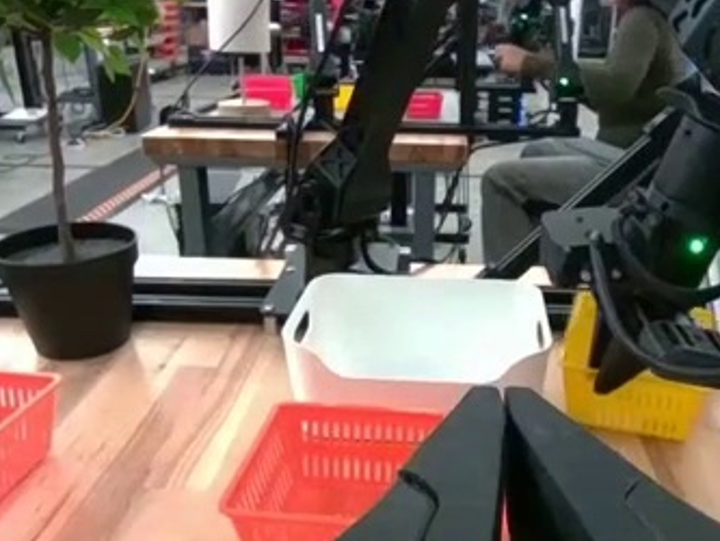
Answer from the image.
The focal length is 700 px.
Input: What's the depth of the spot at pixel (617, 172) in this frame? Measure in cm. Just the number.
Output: 63.5
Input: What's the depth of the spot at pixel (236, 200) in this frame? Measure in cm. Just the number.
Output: 202.5
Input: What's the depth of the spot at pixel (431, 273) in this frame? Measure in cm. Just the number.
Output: 72.6
